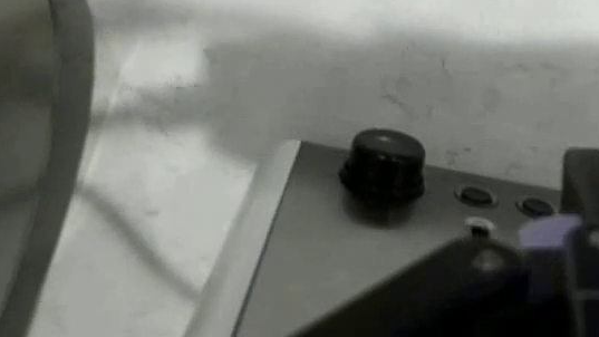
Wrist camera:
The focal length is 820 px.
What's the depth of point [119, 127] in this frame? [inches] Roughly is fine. 13
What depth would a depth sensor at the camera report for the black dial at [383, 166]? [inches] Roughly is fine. 11
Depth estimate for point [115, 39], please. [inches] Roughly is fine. 13
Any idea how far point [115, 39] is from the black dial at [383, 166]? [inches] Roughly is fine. 5
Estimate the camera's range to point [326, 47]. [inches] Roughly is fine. 12
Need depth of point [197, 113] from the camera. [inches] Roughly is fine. 13
